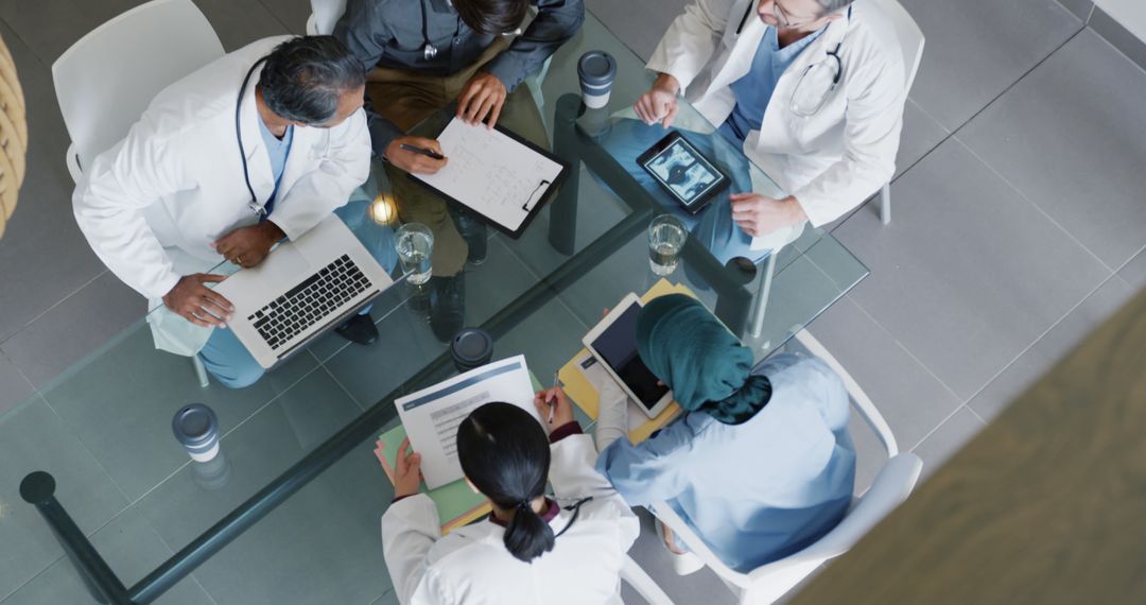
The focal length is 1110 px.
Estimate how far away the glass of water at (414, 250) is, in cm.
242.6
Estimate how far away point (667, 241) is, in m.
2.482
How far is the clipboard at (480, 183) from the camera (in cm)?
249.8
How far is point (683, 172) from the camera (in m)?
2.559
